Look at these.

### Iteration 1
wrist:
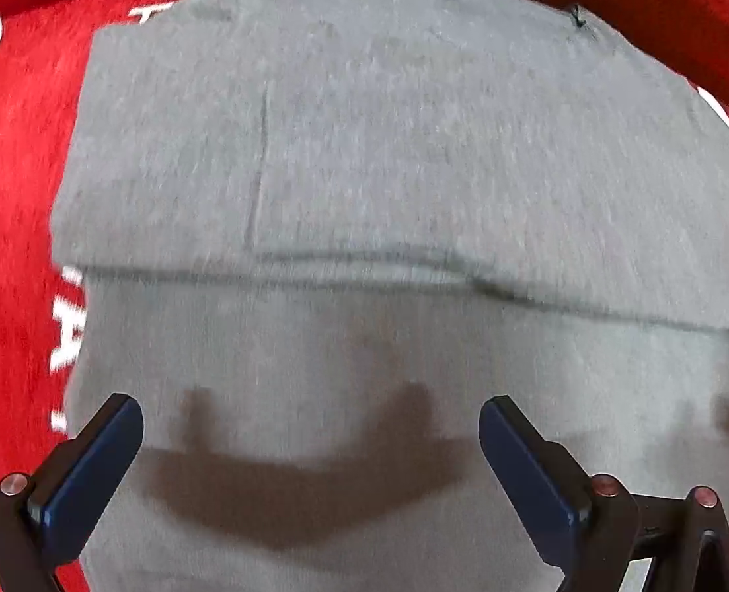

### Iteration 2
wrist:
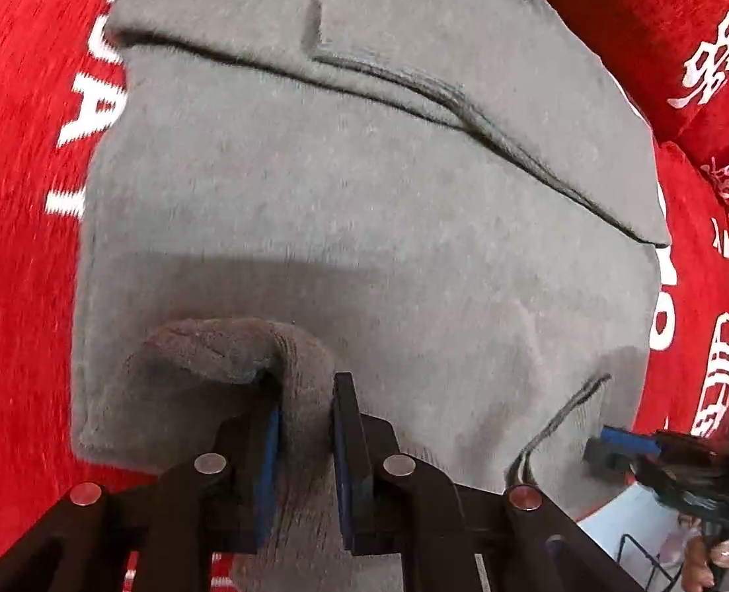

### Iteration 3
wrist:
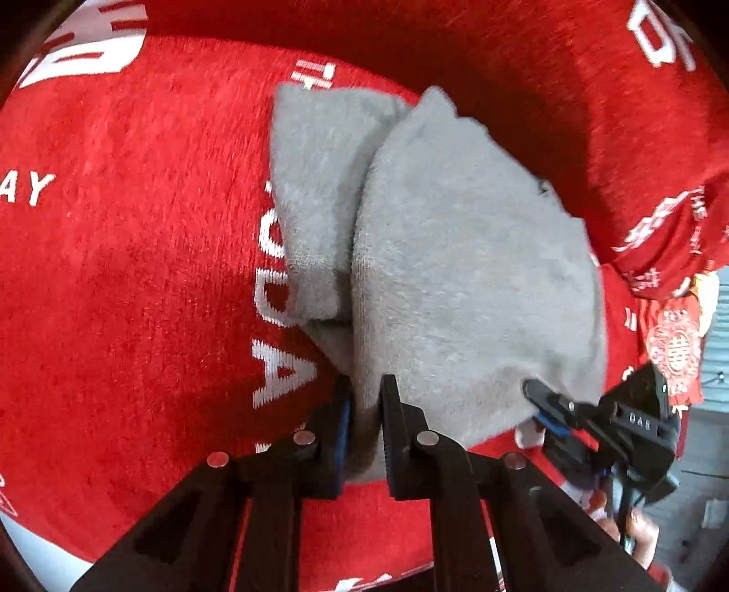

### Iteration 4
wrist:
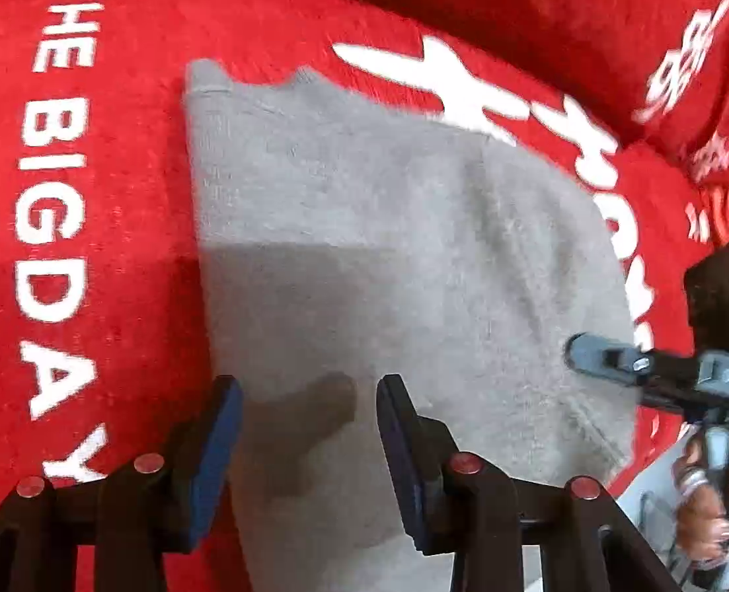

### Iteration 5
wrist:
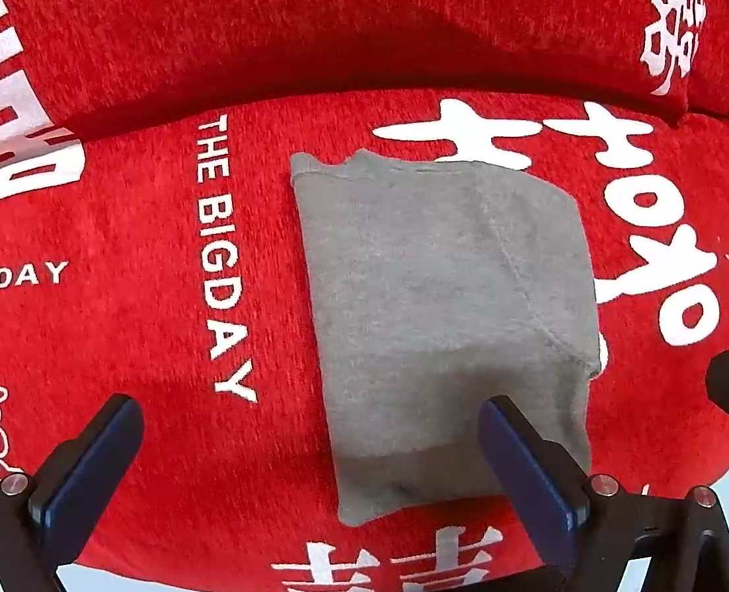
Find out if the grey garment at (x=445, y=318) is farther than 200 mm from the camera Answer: Yep.
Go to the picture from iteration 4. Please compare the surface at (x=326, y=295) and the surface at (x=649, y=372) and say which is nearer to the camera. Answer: The surface at (x=326, y=295).
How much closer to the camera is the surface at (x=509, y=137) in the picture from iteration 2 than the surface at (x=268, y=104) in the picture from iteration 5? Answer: 256 mm.
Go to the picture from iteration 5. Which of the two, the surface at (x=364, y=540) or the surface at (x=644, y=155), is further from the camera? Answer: The surface at (x=644, y=155).
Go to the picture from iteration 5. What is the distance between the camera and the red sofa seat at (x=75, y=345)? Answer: 392 mm.
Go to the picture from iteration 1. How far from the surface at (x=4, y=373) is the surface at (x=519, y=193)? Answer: 287 mm.
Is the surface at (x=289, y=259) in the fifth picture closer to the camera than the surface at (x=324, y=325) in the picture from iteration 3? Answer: Nope.
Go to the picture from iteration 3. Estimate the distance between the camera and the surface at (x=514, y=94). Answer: 191 mm.
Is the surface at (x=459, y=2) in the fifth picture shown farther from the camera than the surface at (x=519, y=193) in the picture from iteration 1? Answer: Yep.
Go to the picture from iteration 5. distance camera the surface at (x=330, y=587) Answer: 366 mm.
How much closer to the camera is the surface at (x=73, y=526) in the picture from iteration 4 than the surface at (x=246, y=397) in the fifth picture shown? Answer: 323 mm.
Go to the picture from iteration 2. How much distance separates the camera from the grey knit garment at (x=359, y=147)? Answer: 183 mm.
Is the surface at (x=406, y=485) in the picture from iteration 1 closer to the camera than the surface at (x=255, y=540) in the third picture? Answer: Nope.
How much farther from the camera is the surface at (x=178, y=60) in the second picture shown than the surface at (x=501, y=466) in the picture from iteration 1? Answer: 46 mm.
